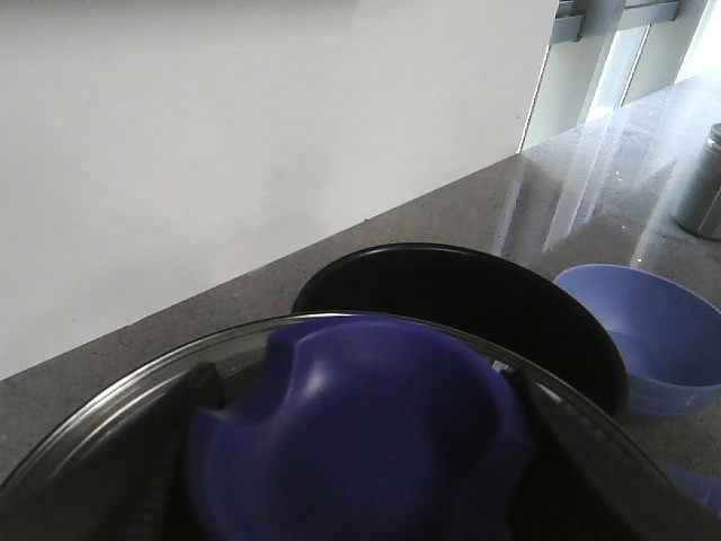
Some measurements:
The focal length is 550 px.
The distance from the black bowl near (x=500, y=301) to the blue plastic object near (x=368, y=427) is 27.9 centimetres.
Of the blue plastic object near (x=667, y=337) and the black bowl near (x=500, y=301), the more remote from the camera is the blue plastic object.
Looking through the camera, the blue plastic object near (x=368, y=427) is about 9.2 centimetres away.
